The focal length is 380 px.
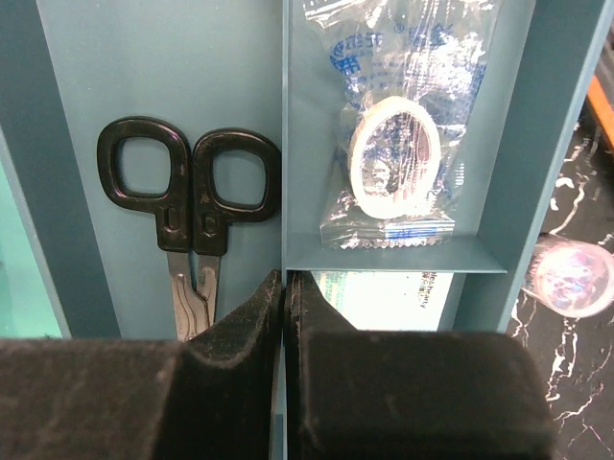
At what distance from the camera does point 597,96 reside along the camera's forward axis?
0.287m

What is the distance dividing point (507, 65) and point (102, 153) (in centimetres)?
14.2

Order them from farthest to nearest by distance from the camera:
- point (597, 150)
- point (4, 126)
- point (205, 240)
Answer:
point (597, 150), point (205, 240), point (4, 126)

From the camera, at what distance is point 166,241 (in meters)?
0.140

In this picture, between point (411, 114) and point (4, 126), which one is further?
point (411, 114)

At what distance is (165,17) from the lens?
117mm

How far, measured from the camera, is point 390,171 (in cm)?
13.4

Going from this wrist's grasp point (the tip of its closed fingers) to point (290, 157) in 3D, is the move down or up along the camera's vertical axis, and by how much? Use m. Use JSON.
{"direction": "up", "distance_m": 0.044}

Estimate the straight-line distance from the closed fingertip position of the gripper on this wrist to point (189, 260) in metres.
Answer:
0.039

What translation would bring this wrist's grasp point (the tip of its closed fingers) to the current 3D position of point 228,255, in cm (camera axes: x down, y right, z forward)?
(-0.8, -2.4, 0.4)

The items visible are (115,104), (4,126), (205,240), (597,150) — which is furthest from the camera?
(597,150)

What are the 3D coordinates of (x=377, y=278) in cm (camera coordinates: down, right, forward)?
(1.8, 2.9, 15.6)

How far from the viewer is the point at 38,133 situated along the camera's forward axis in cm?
11.0

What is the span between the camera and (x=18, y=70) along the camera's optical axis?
0.336 ft

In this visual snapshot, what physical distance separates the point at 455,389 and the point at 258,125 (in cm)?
12.1

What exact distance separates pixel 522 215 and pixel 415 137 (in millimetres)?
46

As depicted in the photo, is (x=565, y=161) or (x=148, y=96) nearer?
(x=148, y=96)

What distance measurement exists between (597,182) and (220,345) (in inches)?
14.73

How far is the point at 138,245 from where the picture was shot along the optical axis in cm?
14.3

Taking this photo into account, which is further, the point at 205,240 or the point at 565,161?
the point at 565,161

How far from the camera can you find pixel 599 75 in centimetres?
30.8

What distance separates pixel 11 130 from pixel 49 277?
0.046 meters

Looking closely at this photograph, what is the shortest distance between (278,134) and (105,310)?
0.097 meters

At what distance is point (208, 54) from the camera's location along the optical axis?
125 millimetres

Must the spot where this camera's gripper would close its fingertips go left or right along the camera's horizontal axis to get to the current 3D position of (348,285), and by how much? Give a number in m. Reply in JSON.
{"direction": "right", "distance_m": 0.025}

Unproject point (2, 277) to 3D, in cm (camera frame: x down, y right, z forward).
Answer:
(3.5, -24.7, 30.1)

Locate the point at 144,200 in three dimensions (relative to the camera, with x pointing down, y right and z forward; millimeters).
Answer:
(-12, -58, 133)
